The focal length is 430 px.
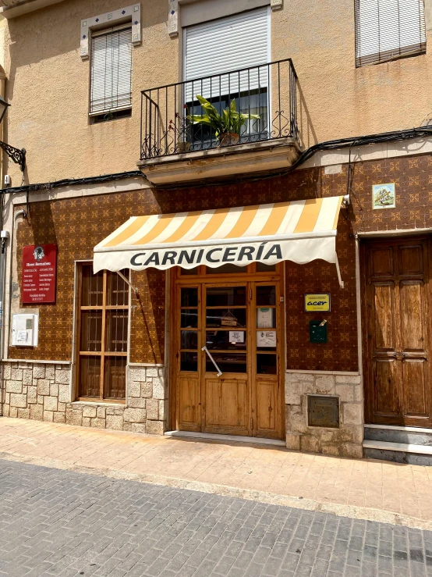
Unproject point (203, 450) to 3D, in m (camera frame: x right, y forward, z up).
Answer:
(-0.17, 6.10, -2.31)

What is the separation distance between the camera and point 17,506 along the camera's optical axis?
4348 millimetres

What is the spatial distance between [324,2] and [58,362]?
727 cm

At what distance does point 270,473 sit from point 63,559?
2.61 m

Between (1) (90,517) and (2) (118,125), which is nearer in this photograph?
(1) (90,517)

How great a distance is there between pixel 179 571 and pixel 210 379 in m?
3.64

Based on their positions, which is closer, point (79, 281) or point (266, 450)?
point (266, 450)

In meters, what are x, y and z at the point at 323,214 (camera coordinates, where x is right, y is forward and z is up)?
(1.40, 5.56, 0.97)

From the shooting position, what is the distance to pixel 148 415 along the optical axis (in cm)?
688

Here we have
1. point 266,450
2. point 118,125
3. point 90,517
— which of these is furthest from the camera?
point 118,125

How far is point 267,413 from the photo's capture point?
6.47m

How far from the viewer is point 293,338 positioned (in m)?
6.15

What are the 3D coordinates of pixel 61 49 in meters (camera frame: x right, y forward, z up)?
(-2.99, 8.27, 4.63)

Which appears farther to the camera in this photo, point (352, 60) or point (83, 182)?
point (83, 182)

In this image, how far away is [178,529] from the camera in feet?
12.8

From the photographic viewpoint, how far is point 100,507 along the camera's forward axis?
4.33 meters

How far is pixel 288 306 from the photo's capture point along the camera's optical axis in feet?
20.5

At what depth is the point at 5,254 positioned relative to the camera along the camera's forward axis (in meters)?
8.21

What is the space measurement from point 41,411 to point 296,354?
4.75m

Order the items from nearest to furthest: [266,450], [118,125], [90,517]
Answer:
1. [90,517]
2. [266,450]
3. [118,125]

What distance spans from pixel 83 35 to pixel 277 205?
5.24m

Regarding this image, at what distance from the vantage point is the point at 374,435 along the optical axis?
5.85m

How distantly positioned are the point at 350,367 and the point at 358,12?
5187 mm
